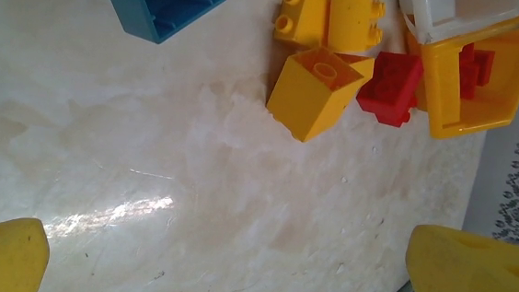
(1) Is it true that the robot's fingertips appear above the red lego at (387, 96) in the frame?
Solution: no
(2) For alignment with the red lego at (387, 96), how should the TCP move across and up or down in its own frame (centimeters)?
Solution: right: 12.1 cm, then down: 4.0 cm
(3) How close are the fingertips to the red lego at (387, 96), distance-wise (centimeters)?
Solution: 22.1 cm
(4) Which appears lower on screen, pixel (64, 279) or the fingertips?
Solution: pixel (64, 279)
